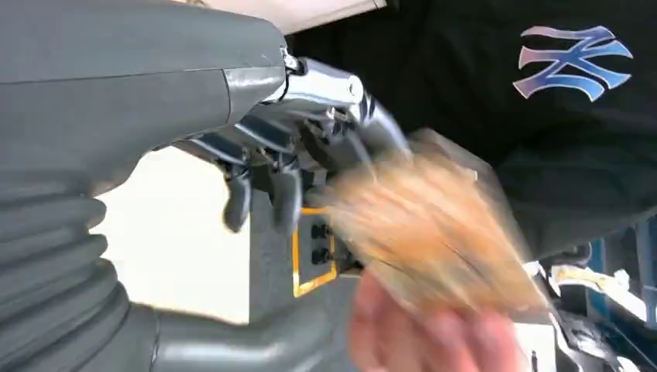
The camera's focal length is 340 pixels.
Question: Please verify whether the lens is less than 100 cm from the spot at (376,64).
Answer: Yes.

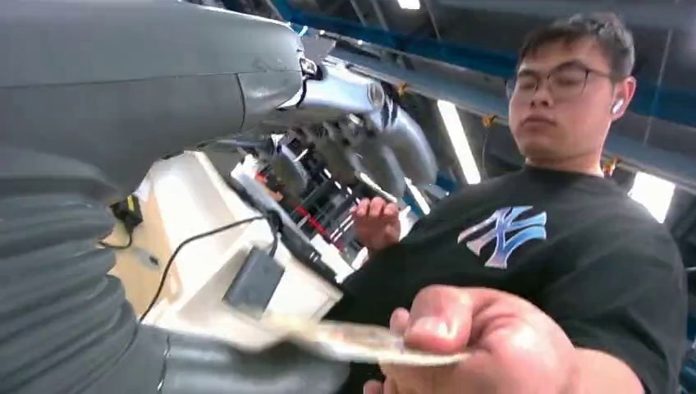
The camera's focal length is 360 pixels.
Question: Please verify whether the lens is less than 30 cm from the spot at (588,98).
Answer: No.

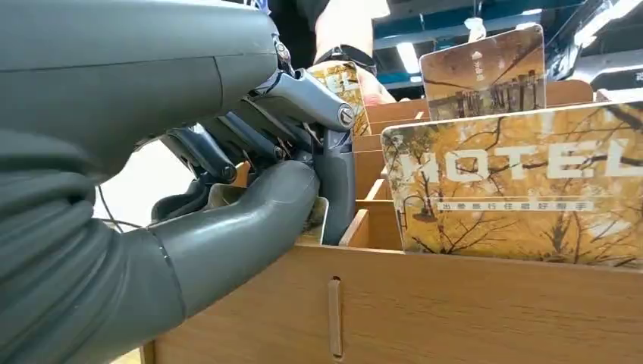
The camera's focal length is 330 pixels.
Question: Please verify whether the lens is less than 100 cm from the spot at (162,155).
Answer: Yes.

